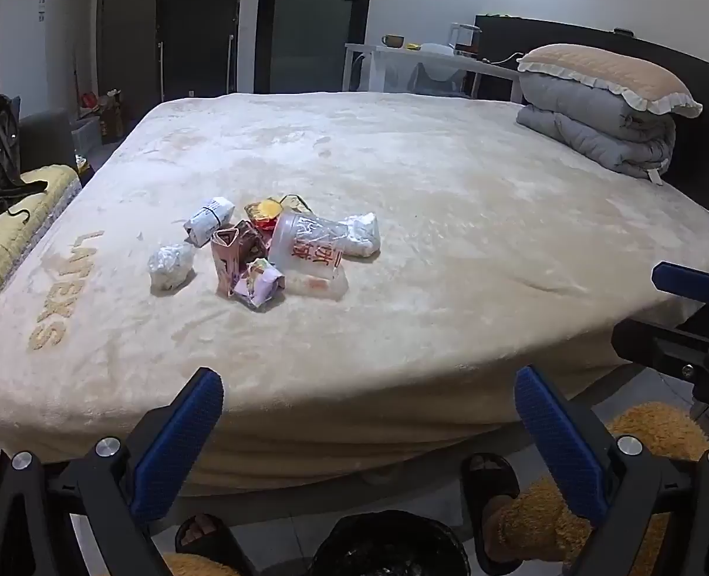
nearer to lens (the pillow at pixel (x=607, y=71) / the pink carton at pixel (x=229, y=255))	The pink carton
point (x=513, y=78) distance to camera	172.3cm
straight-line distance the pillow at pixel (x=607, y=71) to the cream bed at pixel (x=458, y=231)	104.3cm
the cream bed at pixel (x=458, y=231) observed depth	52.4cm
the black liner at pixel (x=323, y=547) z-depth	43.0cm
